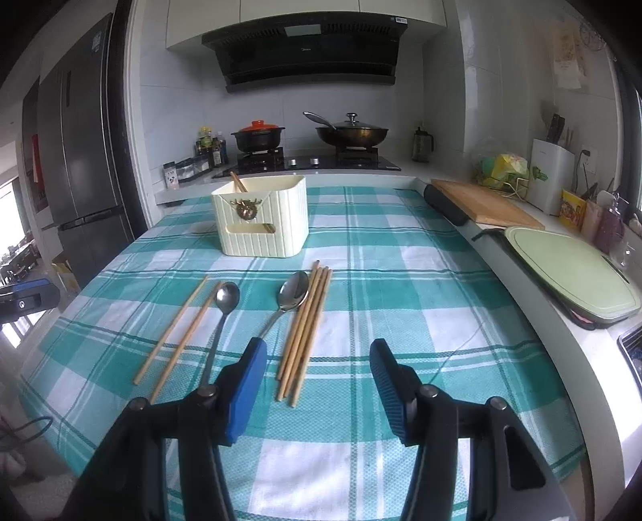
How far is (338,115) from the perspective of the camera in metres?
1.129

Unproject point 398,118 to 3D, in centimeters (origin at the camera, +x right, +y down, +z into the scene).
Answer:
(44.9, -87.9, 110.0)

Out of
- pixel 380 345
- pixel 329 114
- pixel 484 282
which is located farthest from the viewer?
pixel 329 114

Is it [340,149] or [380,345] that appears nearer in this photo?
[380,345]

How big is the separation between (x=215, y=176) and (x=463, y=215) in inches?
35.57

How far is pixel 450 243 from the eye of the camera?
47.0 cm

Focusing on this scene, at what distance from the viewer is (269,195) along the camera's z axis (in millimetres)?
378

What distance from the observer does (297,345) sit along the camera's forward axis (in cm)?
27.3

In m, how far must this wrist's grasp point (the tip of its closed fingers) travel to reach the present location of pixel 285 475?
0.132

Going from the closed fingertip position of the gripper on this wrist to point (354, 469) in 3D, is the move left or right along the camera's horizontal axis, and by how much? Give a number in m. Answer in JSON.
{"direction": "right", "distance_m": 0.030}

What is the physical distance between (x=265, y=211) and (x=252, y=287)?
5.04 inches

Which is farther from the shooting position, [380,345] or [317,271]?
[317,271]

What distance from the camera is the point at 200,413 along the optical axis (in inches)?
2.47

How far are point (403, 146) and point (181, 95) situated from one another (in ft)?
4.066

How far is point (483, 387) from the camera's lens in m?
0.203

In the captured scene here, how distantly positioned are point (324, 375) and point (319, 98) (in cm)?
135.7

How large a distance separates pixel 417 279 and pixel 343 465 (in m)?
0.295

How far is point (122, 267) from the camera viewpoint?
45.4 cm

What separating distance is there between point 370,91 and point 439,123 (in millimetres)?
420

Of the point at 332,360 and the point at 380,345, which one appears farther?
the point at 332,360

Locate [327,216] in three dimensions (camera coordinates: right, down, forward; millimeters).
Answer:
(26, -153, 605)

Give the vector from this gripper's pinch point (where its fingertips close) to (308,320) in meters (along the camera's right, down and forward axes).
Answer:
(-0.012, 0.018, 0.179)

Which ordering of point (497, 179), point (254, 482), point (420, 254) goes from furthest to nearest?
point (497, 179)
point (420, 254)
point (254, 482)

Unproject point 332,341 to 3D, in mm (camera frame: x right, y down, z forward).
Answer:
(18, 75, 282)

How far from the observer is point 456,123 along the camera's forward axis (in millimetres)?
752

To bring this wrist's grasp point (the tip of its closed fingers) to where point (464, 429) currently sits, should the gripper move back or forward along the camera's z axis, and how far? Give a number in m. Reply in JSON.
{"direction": "back", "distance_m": 0.067}

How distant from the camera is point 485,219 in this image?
39.9cm
